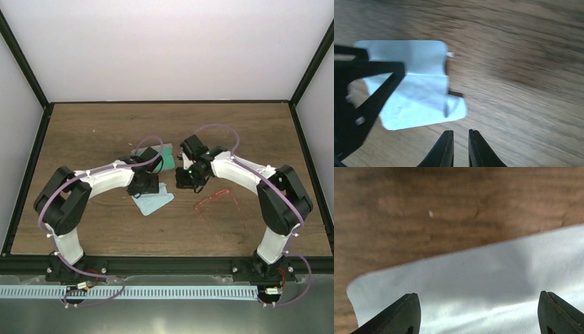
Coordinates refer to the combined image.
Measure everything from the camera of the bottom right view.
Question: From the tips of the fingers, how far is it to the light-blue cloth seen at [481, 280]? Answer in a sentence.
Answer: The gap from the gripper tips to the light-blue cloth seen at [481, 280] is around 14 mm.

